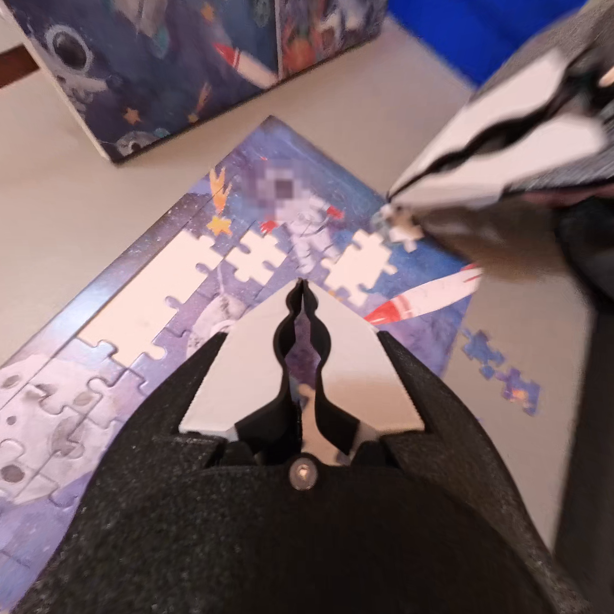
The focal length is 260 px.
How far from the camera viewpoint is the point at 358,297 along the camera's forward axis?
0.601ft

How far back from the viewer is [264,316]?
4.08 inches

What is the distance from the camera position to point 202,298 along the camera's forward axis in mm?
156

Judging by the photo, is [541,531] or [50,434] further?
[541,531]

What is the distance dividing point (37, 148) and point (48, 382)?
0.451 feet

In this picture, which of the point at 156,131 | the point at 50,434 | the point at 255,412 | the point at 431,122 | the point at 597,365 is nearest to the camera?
the point at 255,412

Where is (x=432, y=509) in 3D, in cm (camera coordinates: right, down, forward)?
(2.3, 3.7, 4.7)

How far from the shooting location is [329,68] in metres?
0.238

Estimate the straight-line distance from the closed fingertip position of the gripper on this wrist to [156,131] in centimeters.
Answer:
14.0

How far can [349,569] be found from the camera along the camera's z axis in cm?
4.0

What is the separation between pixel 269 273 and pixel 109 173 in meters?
0.116

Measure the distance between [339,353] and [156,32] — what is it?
194 millimetres

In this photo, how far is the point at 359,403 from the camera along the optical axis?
7.0 cm

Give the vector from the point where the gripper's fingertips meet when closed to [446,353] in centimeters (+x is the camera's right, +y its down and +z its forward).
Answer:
(10.3, 4.9, 3.8)

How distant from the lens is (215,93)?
18.0 cm

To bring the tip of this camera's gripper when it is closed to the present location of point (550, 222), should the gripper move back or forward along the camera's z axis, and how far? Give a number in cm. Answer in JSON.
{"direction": "forward", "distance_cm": 11.2}

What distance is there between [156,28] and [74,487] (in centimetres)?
23.4

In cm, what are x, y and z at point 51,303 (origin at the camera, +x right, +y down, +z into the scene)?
(-13.4, -0.2, 13.5)

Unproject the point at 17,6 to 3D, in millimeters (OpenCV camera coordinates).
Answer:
(-115, -120, 103)

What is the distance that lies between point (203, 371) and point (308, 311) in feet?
0.192

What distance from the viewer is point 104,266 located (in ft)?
0.479

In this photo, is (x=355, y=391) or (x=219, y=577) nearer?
(x=219, y=577)

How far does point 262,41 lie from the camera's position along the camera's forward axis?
183 millimetres

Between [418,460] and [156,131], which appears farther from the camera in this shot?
[156,131]

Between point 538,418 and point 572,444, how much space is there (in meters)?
0.033

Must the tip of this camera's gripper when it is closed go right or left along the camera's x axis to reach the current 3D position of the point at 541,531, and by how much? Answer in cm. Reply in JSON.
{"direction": "right", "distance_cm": 15.9}

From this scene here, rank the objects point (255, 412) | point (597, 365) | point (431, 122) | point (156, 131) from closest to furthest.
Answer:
point (255, 412) < point (156, 131) < point (597, 365) < point (431, 122)
